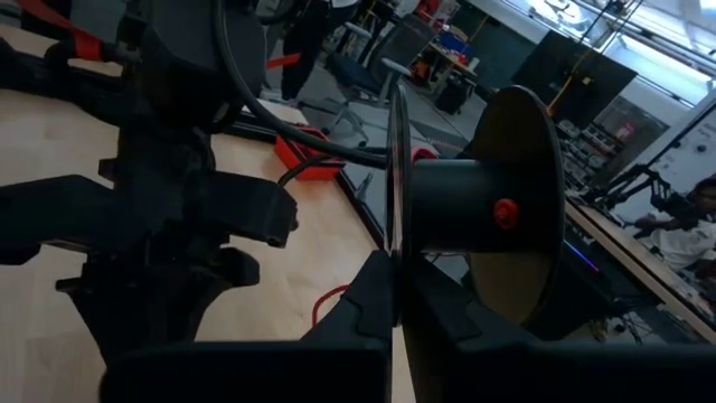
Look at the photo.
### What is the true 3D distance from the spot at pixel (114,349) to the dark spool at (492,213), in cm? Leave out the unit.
20.3

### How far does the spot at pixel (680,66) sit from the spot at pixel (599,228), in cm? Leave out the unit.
367.9

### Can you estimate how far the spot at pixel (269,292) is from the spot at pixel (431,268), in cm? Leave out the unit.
40.2

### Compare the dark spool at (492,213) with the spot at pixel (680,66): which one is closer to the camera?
dark spool at (492,213)

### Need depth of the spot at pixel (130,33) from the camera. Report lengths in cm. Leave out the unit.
22.5

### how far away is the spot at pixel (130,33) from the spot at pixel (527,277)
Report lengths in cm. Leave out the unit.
26.0

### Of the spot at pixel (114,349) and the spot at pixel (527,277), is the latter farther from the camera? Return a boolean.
false

